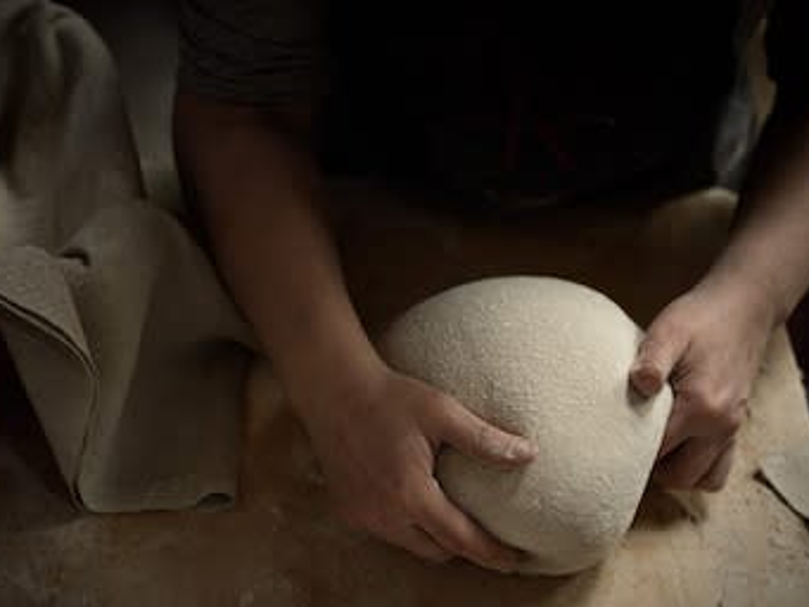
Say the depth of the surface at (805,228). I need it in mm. 1094
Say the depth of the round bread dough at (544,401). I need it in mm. 968
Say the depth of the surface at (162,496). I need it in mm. 1051
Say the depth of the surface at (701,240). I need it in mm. 1267
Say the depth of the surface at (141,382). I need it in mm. 1065
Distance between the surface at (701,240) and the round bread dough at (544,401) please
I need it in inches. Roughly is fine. 15
